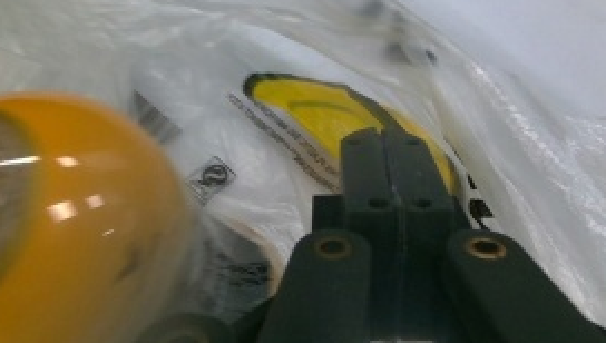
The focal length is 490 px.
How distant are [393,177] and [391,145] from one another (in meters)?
0.017

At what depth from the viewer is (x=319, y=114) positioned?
200 mm

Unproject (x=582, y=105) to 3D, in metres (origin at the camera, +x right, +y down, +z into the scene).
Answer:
(0.124, -0.029, 0.205)

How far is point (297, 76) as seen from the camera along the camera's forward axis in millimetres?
212

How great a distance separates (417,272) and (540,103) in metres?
0.161

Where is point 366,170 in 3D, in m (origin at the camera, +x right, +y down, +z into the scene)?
(0.012, 0.000, 0.092)

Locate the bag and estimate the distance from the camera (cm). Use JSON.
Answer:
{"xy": [199, 41], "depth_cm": 23.1}

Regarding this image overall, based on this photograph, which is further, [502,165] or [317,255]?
[502,165]

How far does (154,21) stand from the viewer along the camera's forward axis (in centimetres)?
24.1

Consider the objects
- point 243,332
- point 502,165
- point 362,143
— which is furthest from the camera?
point 502,165

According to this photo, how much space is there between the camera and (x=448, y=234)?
8.0 cm

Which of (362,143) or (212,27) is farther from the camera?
(212,27)

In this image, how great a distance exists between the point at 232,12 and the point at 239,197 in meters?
0.094

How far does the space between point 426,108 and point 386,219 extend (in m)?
0.134

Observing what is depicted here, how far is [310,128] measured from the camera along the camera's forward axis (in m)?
0.199

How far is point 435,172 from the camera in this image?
9.1 centimetres

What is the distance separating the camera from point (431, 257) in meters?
0.079

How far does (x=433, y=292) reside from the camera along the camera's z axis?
0.080 metres
